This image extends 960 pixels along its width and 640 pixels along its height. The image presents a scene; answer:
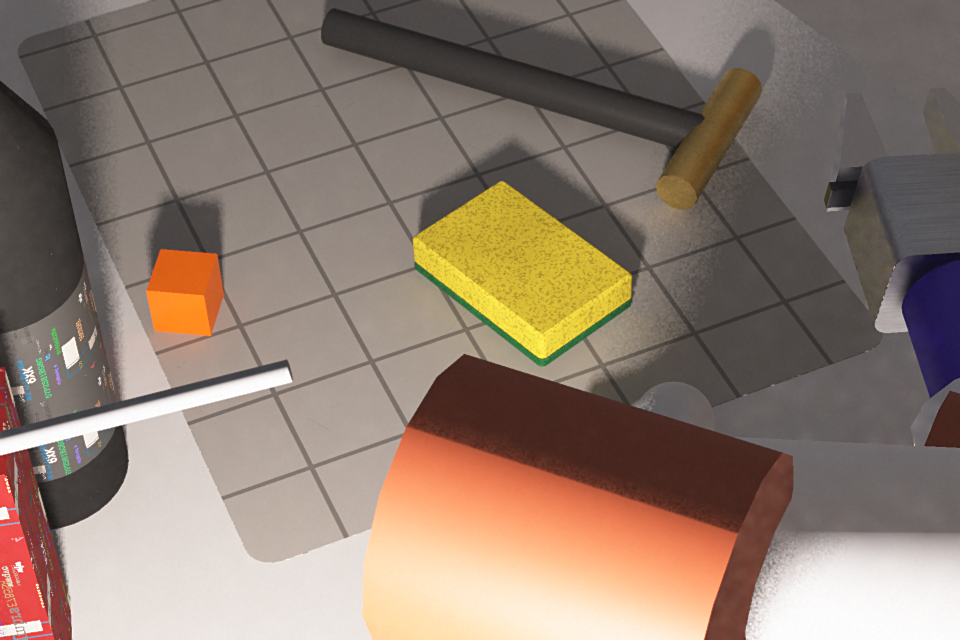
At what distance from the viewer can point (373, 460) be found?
1.218 meters

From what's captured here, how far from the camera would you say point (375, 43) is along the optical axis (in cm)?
143.6

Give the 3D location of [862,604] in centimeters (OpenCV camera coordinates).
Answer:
(13.7, 10.2, 78.8)

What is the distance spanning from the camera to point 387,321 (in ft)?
4.235

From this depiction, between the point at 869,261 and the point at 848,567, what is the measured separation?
10.80 inches

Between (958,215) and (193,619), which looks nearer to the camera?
(958,215)

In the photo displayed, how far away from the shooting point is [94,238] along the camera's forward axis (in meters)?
1.348

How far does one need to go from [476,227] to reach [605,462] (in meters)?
0.608

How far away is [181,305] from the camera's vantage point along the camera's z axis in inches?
50.06

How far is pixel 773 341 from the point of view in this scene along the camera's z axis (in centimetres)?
127.0

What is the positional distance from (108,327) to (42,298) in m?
0.218

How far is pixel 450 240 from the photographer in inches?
51.09

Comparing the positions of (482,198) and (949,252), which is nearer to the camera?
(949,252)

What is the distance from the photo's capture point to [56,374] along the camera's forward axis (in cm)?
111.6

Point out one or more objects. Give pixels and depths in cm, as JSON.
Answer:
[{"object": "sponge", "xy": [522, 273], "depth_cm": 127.7}, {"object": "cube", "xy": [185, 292], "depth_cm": 126.5}]

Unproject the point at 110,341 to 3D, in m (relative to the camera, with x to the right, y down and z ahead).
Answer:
(-0.216, 0.013, 1.288)

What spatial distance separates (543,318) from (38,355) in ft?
0.980
